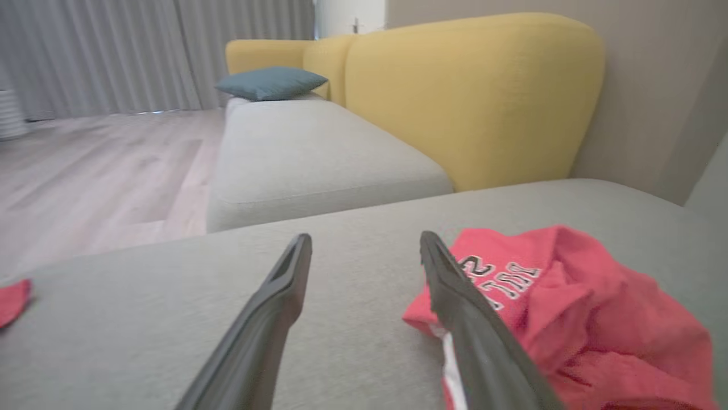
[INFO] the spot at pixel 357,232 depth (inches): 14.5
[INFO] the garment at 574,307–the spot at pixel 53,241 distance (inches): 57.7
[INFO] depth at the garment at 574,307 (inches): 5.2
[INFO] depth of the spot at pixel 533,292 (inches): 6.1
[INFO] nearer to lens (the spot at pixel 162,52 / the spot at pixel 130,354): spot at pixel 130,354
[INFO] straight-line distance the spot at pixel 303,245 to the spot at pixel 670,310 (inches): 11.5
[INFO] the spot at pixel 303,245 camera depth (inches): 3.9
